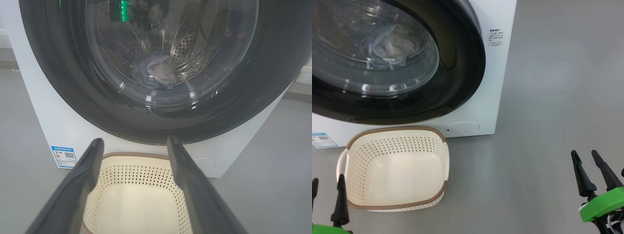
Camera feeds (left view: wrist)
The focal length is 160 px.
Question: Does the spot at (273, 146) lie farther from the camera than the spot at (47, 111)? (yes/no)
Answer: Yes

Question: How far is it from the spot at (273, 146) over to the spot at (31, 142) (mm)? No need to be exact. Reply in plain English.
Answer: They're about 1031 millimeters apart.

Question: The spot at (31, 142) nearer to the lens than the spot at (206, 151)? (yes/no)
Answer: No

